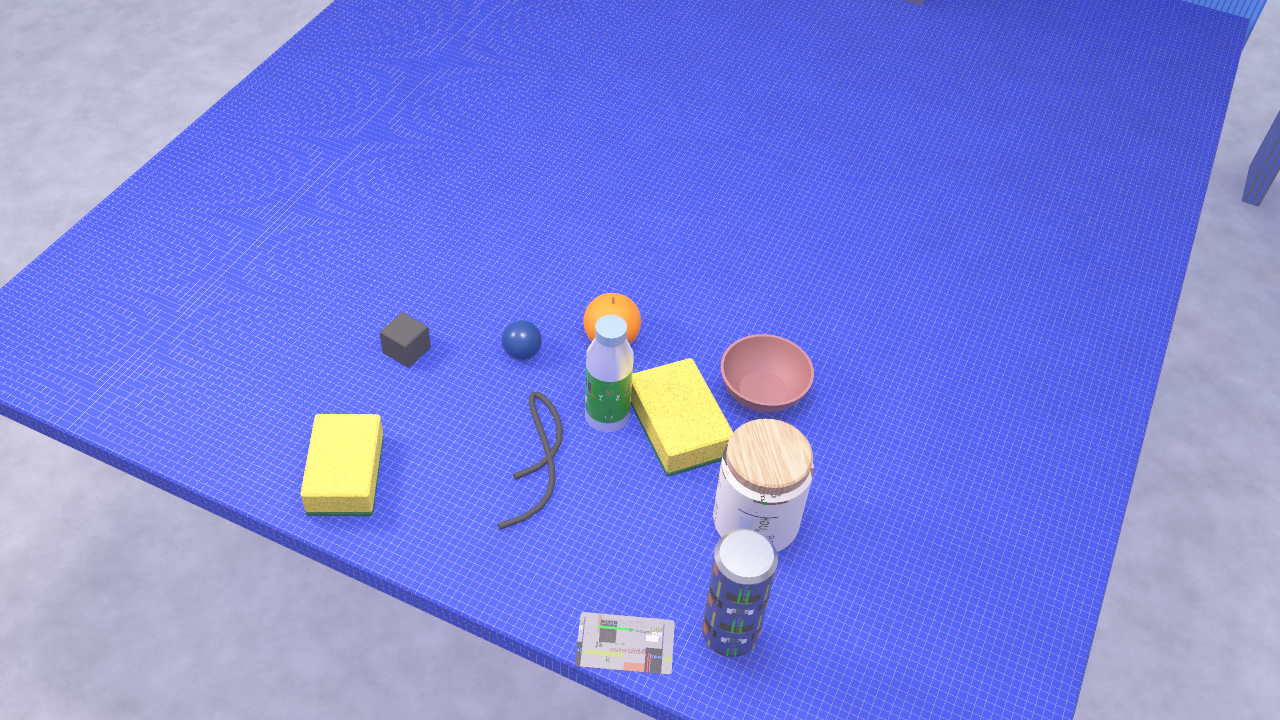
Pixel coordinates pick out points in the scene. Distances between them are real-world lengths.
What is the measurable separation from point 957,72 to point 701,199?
456mm

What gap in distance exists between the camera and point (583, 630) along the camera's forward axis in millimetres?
1120

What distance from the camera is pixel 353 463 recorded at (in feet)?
3.888

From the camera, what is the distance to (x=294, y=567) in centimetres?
186.1

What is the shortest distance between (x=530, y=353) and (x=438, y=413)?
4.52 inches

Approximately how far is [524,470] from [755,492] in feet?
0.809

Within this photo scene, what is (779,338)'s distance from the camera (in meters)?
1.314

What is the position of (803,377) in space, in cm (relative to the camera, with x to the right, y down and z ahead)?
(17.2, 1.8, 130.1)

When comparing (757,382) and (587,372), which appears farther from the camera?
(757,382)

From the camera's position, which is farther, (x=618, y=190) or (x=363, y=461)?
(x=618, y=190)

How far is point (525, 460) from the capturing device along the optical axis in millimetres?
1241

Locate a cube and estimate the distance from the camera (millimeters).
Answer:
(405, 339), 1290 millimeters

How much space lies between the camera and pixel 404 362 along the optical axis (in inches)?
51.47

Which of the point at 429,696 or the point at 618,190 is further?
the point at 429,696

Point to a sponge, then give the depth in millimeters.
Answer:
[679,416], 1239 millimeters

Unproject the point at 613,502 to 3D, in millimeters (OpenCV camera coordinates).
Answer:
(-26, 139, 1213)

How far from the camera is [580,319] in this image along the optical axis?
4.493 feet

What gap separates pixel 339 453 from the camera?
3.911 feet

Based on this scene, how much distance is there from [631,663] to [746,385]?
0.344m
